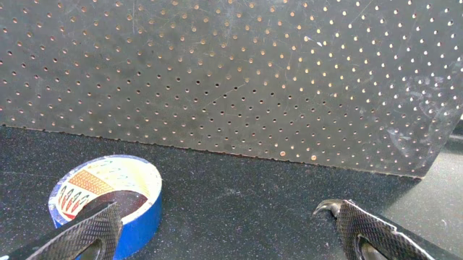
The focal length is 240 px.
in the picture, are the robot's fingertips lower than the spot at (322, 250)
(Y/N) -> N
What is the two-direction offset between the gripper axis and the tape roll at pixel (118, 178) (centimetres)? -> left 12.3, then down 9.0
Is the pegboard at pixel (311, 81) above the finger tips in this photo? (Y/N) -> Y
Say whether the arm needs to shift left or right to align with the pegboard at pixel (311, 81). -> right
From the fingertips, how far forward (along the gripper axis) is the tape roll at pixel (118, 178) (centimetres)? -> 12.5
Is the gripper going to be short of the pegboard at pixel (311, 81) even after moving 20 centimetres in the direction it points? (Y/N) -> Y
